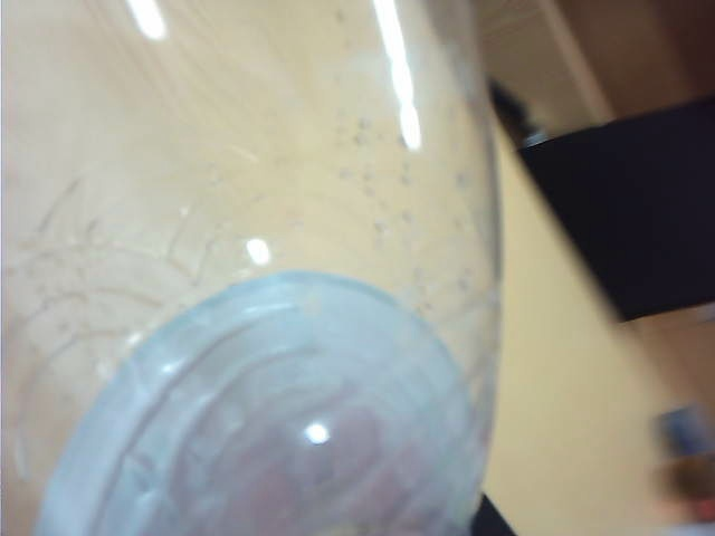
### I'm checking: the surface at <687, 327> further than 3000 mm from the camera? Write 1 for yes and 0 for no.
0

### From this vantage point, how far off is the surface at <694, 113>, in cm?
110.1 cm.

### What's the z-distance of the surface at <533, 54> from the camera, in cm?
124.6 cm.

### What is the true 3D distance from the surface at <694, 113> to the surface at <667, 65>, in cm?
I get 38.4 cm.

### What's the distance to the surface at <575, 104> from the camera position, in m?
The depth is 1.309 m.

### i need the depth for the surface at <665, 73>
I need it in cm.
Roughly 140.3 cm.

